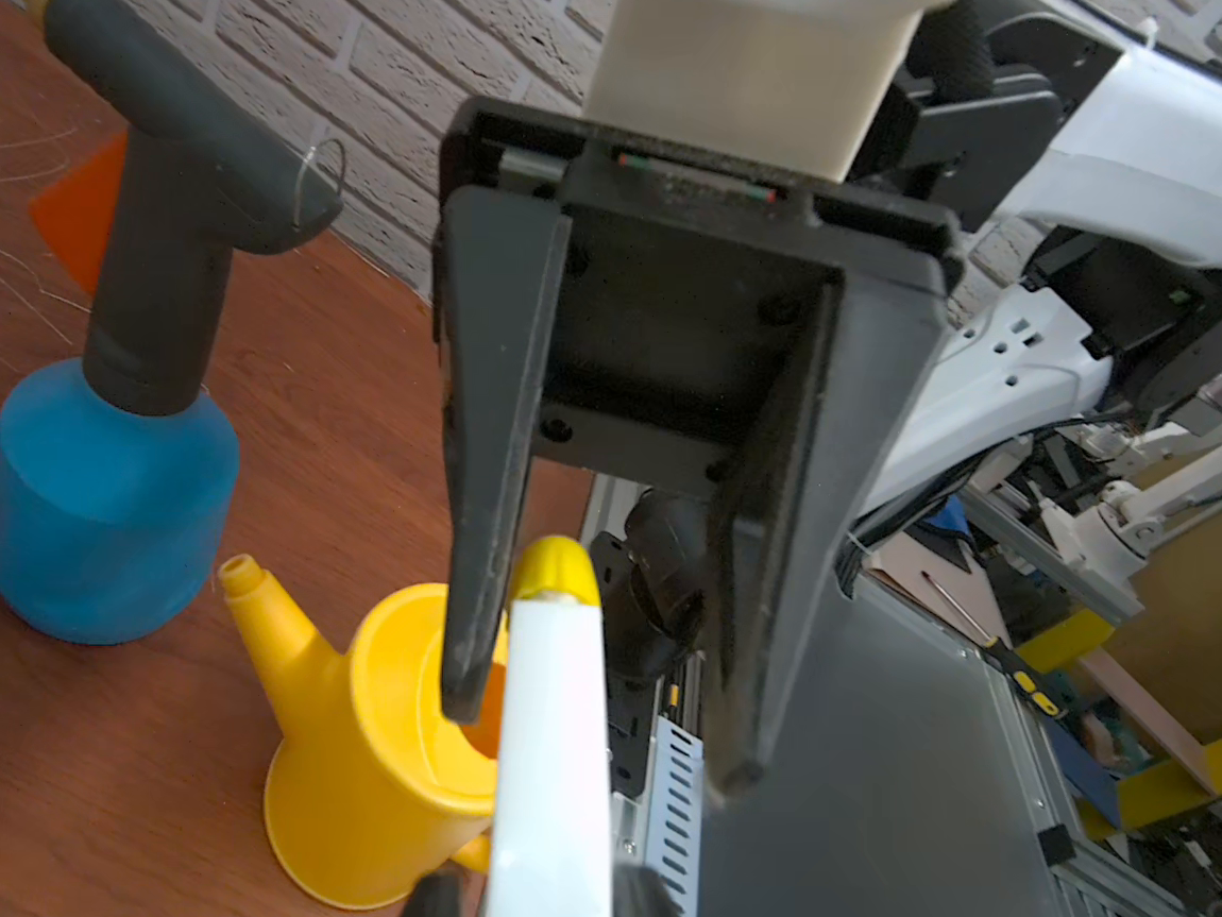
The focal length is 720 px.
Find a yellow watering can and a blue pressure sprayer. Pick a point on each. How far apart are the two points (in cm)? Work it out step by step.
Yellow watering can: at (376, 777), depth ~ 25.8 cm
Blue pressure sprayer: at (114, 476), depth ~ 27.9 cm
Difference across the image ~ 14.8 cm
Depth difference = 27.9 - 25.8 = 2.1 cm
Total distance = sqrt(difference across the image**2 + depth difference**2) = sqrt(14.8**2 + 2.1**2) = 14.9 cm
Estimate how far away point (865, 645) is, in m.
0.706
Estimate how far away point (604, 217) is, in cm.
13.0
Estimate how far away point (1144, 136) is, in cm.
25.2
